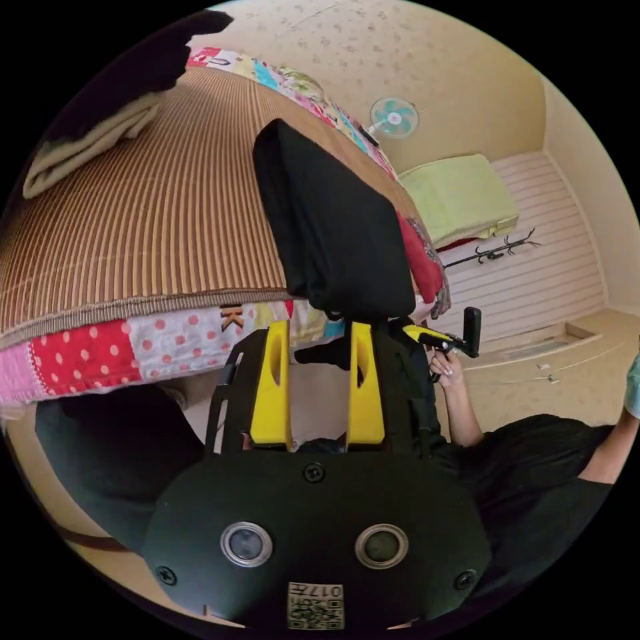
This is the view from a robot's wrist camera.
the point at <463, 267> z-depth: 193.4 cm
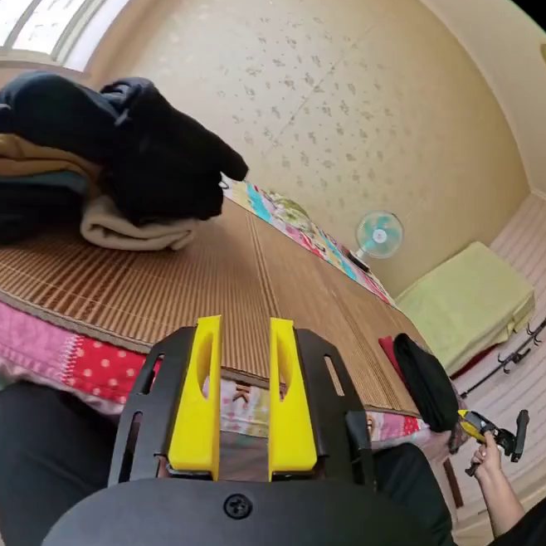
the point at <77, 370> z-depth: 18.1 cm
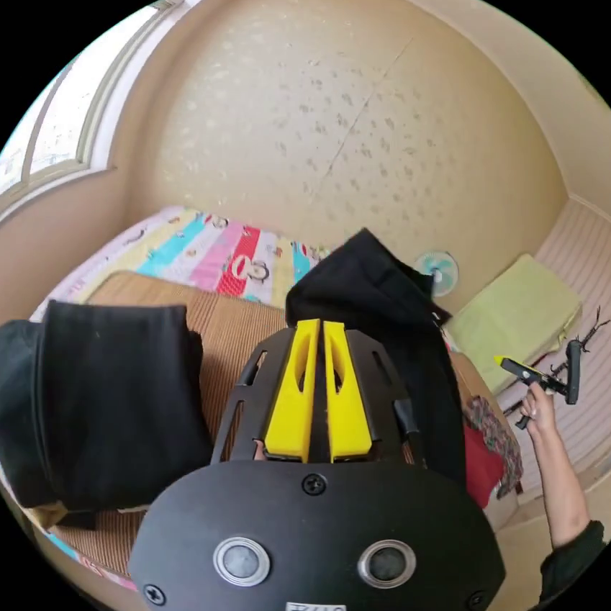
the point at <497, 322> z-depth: 146.7 cm
